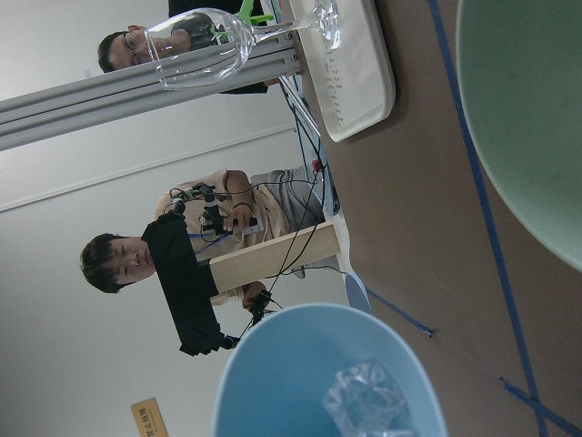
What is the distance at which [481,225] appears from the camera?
11.93 inches

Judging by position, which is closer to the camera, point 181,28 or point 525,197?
point 525,197

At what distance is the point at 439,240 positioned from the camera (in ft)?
1.238

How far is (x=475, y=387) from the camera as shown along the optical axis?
1.310 feet

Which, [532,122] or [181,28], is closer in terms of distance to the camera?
[532,122]

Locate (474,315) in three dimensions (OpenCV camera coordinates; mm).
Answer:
(154, 80, 356)

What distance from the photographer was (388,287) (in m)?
0.567

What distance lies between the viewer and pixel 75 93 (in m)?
0.585

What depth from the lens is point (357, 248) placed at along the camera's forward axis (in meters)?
0.658

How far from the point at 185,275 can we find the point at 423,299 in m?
0.903

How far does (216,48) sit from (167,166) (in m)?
2.098

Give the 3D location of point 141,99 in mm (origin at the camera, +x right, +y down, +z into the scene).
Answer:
(-216, -175, 610)

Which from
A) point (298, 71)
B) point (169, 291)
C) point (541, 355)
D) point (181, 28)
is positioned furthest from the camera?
point (169, 291)

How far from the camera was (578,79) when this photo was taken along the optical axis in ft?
0.536

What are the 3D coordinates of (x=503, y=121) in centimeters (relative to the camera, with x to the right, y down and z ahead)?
(8.9, -4.2, 17.7)

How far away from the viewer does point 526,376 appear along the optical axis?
30.8 cm

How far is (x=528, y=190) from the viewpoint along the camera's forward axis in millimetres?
171

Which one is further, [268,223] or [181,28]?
[268,223]

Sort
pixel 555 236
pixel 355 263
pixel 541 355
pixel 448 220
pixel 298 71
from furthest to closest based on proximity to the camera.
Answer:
pixel 355 263 → pixel 298 71 → pixel 448 220 → pixel 541 355 → pixel 555 236

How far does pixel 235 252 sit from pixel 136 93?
0.756 meters

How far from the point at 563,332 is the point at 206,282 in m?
1.083

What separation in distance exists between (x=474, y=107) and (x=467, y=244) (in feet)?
0.579

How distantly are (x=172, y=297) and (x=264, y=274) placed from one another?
27.5 cm
